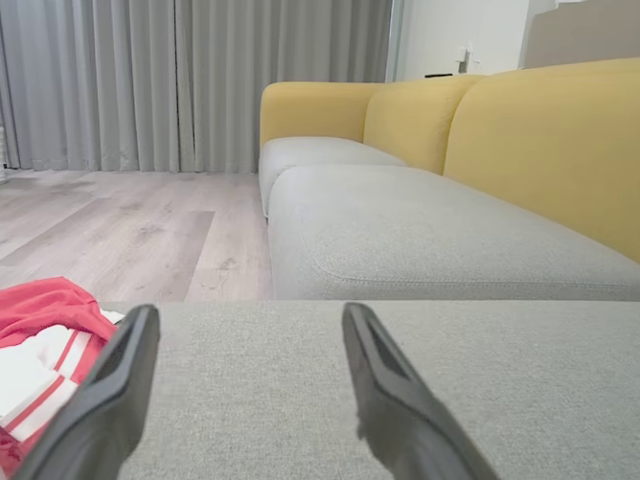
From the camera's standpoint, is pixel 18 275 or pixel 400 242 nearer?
pixel 400 242

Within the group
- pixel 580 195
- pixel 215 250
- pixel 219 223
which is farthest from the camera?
pixel 219 223

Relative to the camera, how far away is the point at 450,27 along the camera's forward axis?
254.7cm

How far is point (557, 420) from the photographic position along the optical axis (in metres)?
0.310

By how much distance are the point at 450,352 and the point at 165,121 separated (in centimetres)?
352.2

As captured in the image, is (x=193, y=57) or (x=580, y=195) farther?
(x=193, y=57)

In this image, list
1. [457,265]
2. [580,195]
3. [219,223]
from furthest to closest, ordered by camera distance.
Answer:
[219,223]
[580,195]
[457,265]

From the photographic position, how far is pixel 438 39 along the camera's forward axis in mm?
2716

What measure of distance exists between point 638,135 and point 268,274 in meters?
1.040

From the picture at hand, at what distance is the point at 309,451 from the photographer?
0.860 ft

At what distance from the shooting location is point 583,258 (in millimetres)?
814

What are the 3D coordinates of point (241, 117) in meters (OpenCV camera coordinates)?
(-0.597, -0.930, 3.607)

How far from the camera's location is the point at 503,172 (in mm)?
1363

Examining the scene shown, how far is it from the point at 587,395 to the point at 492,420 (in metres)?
0.083

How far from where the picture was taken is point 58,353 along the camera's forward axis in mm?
308

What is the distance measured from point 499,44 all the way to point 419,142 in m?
0.532

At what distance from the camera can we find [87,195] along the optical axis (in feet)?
8.606

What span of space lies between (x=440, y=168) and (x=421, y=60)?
4.679ft

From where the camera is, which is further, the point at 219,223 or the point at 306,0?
the point at 306,0

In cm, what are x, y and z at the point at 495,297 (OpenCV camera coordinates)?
(25.5, 8.6, 72.6)

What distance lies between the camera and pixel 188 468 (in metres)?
0.241

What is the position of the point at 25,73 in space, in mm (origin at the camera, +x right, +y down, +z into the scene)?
(-2160, -1245, 3258)

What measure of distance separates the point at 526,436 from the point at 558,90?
43.04 inches
